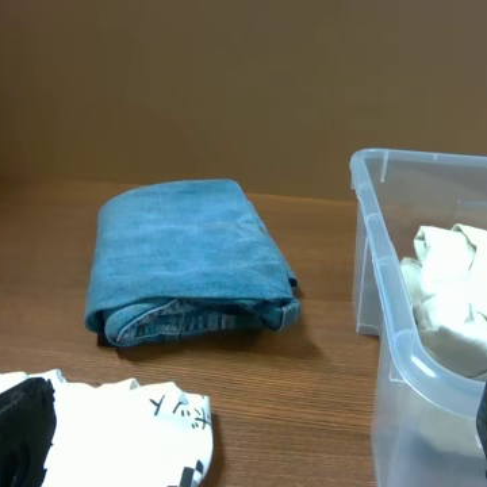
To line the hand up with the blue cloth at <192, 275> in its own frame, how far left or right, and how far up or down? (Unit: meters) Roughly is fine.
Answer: 0.06 meters left; 0.11 meters down.
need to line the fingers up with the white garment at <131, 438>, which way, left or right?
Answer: Left.
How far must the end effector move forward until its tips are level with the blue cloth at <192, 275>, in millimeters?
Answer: Around 236 millimeters.
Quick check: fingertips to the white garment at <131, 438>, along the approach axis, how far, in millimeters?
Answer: Around 100 millimeters.
